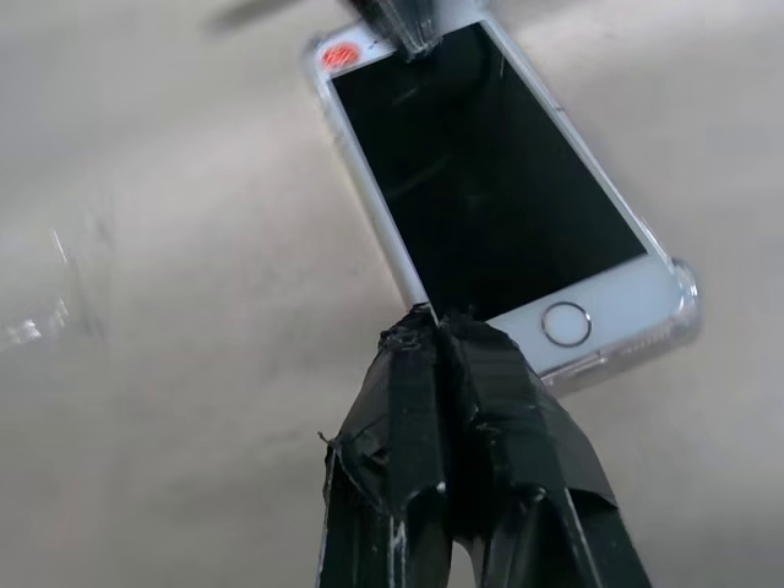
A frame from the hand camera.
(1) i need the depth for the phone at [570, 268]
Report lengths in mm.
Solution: 106 mm.
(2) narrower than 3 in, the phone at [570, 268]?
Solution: Yep.
